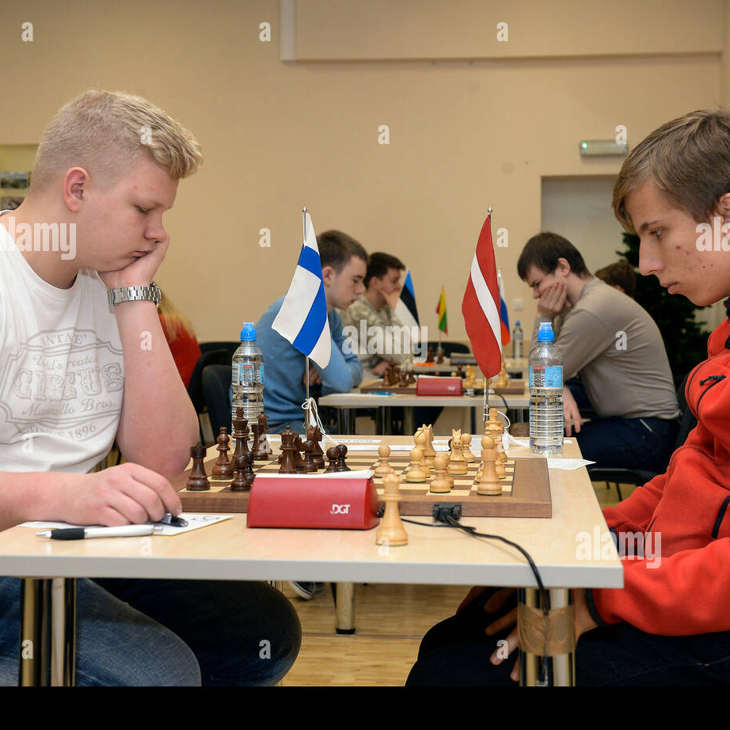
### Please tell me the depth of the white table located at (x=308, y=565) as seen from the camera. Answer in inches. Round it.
~59 inches

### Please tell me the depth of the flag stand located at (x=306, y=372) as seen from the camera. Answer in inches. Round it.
~99 inches

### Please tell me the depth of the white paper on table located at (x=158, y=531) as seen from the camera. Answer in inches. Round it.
~64 inches

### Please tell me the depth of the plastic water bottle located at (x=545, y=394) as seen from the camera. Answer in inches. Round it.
~90 inches

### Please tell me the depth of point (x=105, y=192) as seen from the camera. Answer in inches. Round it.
~72 inches

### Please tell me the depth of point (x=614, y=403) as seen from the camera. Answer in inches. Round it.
~136 inches

